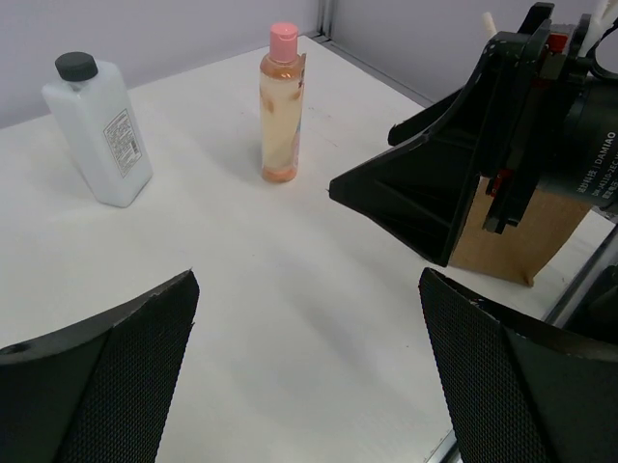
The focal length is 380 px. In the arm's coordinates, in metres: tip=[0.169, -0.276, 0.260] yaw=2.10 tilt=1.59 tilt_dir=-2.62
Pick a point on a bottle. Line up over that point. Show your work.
Bottle: pixel (89, 103)
Where the gripper would land: (286, 432)
Error right in the picture ≈ -0.215 m
Error up in the picture ≈ 0.265 m
Picture right, in the arm's axes = (cos(yaw), sin(yaw)) = (cos(2.10), sin(2.10)) = (-0.505, 0.863)
Picture up, in the arm's axes = (-sin(yaw), cos(yaw)) = (-0.863, -0.505)
Move = error right × picture right + error up × picture up = -0.215 × (-0.505, 0.863) + 0.265 × (-0.863, -0.505) = (-0.120, -0.319) m
Goal = tip + move = (0.169, -0.276) + (-0.120, -0.319) = (0.049, -0.595) m
Distance to move = √((-0.120)² + (-0.319)²) = 0.341 m
Lined up to begin with (within 0.02 m)? 0.341 ≥ 0.02, so no
